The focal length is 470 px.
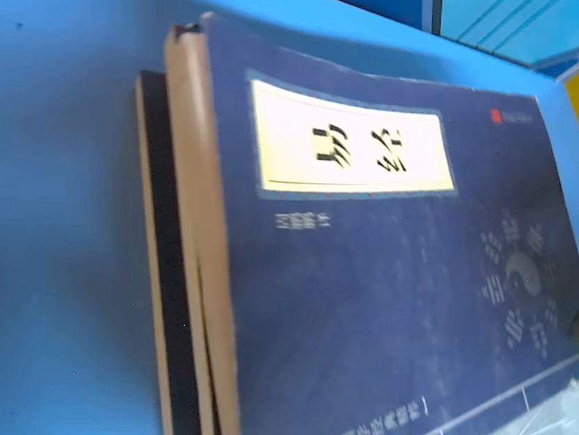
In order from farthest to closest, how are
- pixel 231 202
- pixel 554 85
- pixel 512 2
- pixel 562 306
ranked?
pixel 512 2
pixel 554 85
pixel 562 306
pixel 231 202

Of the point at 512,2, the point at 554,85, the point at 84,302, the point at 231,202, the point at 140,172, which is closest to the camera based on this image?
the point at 231,202

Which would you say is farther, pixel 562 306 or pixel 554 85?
pixel 554 85

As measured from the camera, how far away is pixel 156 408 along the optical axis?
0.15 meters

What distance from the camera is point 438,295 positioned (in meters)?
0.17

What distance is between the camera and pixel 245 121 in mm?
139

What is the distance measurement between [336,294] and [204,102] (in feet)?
0.21

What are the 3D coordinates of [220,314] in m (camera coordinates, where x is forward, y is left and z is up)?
(0.124, 0.016, -0.023)

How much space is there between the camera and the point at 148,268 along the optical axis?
16.5cm

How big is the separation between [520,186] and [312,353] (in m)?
0.14

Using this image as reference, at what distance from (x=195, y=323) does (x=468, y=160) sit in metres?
0.13

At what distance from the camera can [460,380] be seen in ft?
0.53

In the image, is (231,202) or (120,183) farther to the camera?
(120,183)

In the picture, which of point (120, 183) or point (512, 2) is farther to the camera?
point (512, 2)

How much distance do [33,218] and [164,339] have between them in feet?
0.17

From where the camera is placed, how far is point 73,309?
5.99 inches

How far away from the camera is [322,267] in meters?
0.14

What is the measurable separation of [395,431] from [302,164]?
0.08m

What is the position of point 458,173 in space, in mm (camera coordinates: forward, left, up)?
(191, -72, 17)

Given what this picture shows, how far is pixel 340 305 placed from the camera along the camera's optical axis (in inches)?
5.65

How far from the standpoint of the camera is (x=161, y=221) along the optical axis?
16.4cm

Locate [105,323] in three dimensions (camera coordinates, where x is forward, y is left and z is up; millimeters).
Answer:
(154, 54, -30)

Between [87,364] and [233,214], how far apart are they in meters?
0.06
